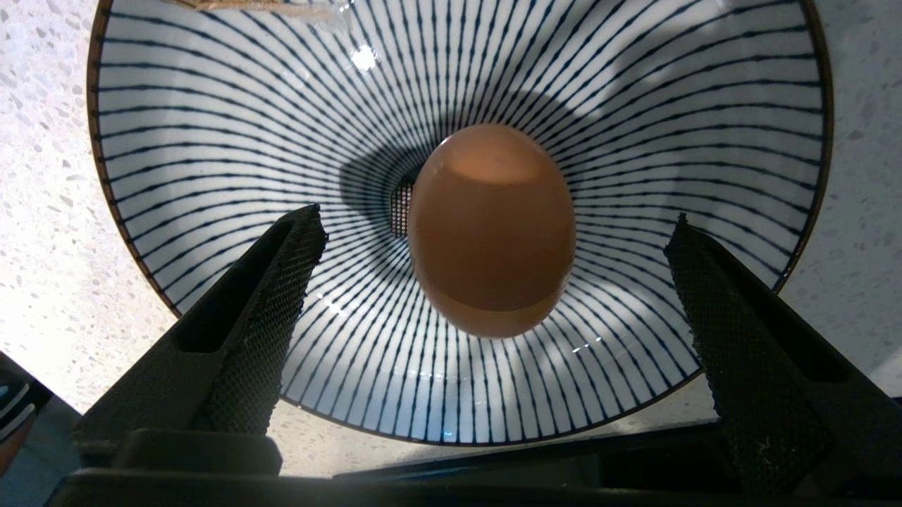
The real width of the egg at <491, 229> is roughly 4 centimetres.
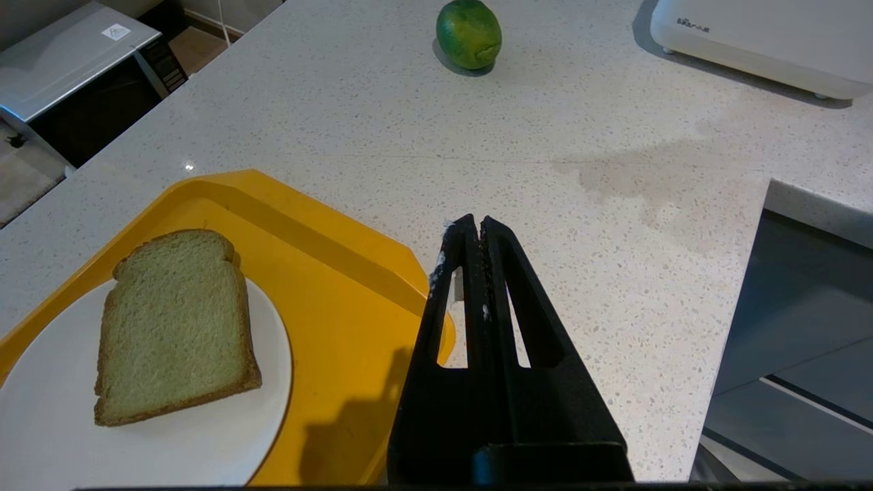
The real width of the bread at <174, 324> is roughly 11 centimetres.
